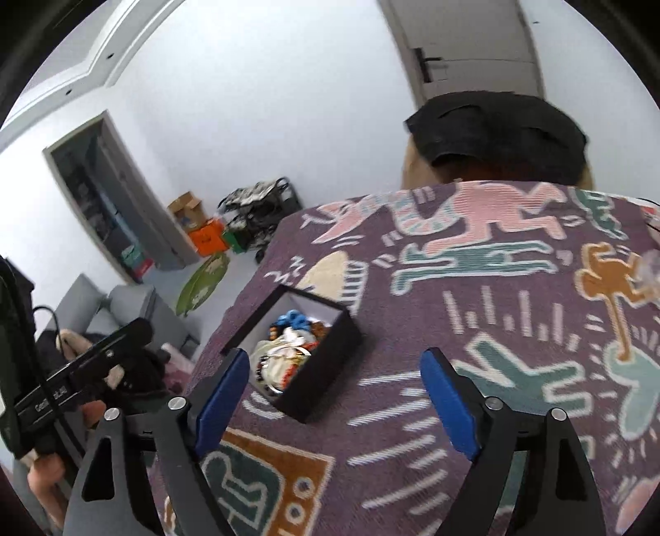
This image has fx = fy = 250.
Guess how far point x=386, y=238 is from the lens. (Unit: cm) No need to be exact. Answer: Its depth is about 39 centimeters.
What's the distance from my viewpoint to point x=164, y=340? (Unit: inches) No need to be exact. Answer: It's 49 inches away.
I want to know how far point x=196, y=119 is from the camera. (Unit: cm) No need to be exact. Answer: Looks like 151 centimeters.
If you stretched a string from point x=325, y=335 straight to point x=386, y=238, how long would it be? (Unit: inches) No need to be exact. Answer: Close to 9 inches.
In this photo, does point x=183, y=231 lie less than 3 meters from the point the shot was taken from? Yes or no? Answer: yes
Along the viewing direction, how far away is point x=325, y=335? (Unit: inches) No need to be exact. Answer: Maybe 9 inches.
